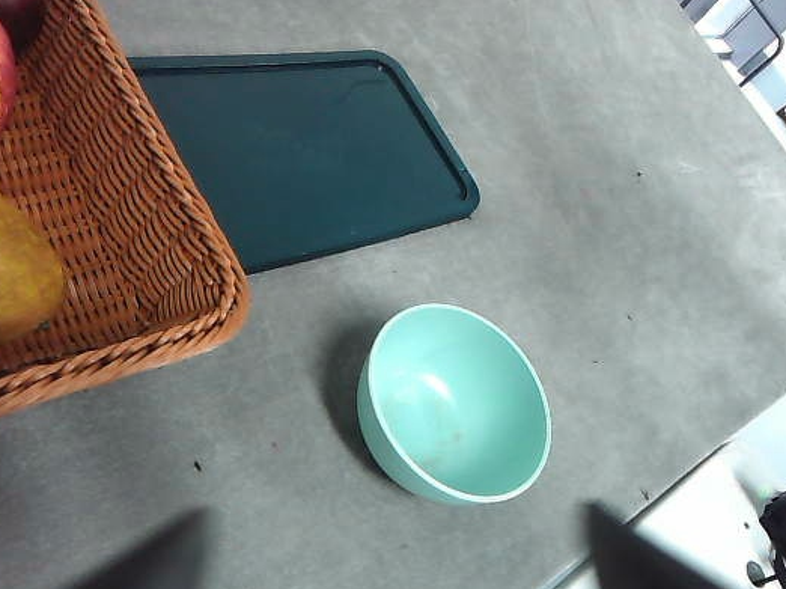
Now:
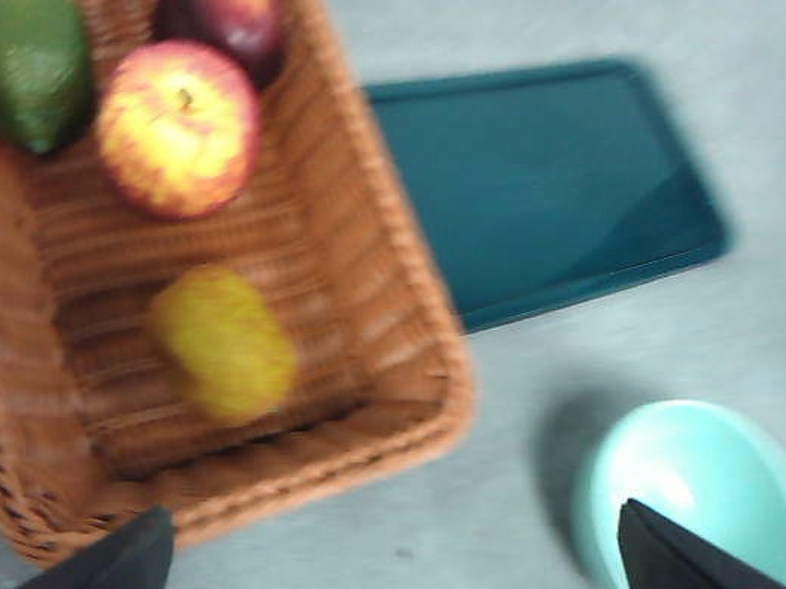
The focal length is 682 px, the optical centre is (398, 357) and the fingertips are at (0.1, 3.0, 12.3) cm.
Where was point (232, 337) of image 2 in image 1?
out of view
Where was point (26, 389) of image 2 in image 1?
out of view
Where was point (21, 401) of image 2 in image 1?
out of view
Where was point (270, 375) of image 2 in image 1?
[38, 283]
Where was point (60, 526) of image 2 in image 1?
out of view
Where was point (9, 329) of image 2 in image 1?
out of view
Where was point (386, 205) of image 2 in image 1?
[149, 136]
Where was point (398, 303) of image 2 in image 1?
[168, 226]
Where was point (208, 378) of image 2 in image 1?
out of view
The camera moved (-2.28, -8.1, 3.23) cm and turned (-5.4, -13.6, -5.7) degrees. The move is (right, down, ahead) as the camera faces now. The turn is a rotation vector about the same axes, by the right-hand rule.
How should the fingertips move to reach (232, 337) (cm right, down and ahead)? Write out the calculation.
Match in image 1: out of view, so can't triangulate
Depth ~ 28.4 cm
Right of the camera = (x - centre x) * depth / focal length = (232 - 398) * 28.4 / 682 = -6.9 cm
Down from the camera = (y - centre y) * depth / focal length = (337 - 357) * 28.4 / 682 = -0.8 cm
Offset = (right, down, depth) - fingertips = (-6.9, -0.8, 28.4) - (0.1, 3.0, 12.3) = (-7.0, -3.8, 16.1) cm
Between the fingers? no
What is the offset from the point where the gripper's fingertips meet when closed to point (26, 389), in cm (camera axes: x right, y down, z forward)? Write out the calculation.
Match in image 1: out of view, so can't triangulate
Depth ~ 26.8 cm
Right of the camera = (x - centre x) * depth / focal length = (26 - 398) * 26.8 / 682 = -14.6 cm
Down from the camera = (y - centre y) * depth / focal length = (389 - 357) * 26.8 / 682 = 1.3 cm
Offset = (right, down, depth) - fingertips = (-14.6, 1.3, 26.8) - (0.1, 3.0, 12.3) = (-14.7, -1.7, 14.5) cm
Between the fingers? no
